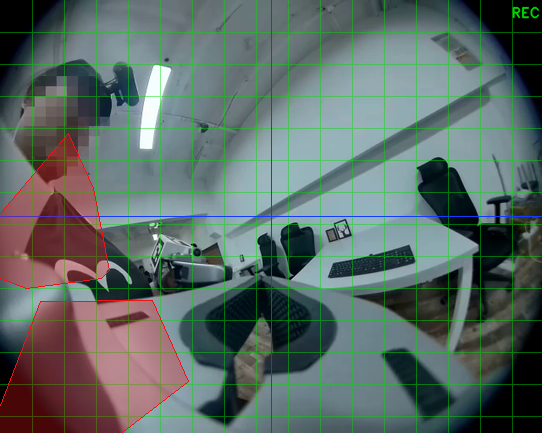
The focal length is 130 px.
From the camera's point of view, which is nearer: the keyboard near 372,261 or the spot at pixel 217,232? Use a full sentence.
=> For the keyboard near 372,261 versus the spot at pixel 217,232, closer to the camera is the keyboard near 372,261.
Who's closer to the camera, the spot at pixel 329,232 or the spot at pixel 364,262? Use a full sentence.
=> Between the spot at pixel 329,232 and the spot at pixel 364,262, the lens is nearest to the spot at pixel 364,262.
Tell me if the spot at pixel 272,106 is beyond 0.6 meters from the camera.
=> Yes.
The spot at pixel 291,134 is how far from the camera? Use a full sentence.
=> The distance from the camera to the spot at pixel 291,134 is 1.35 meters.
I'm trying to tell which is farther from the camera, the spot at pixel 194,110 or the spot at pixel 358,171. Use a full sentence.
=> When the spot at pixel 194,110 and the spot at pixel 358,171 are compared by camera distance, the farther is the spot at pixel 194,110.
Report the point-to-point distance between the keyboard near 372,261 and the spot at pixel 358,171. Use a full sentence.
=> The 3D distance between the keyboard near 372,261 and the spot at pixel 358,171 comes to 0.98 meters.
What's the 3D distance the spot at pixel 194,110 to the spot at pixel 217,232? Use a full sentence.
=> The 3D distance between the spot at pixel 194,110 and the spot at pixel 217,232 comes to 2.30 meters.
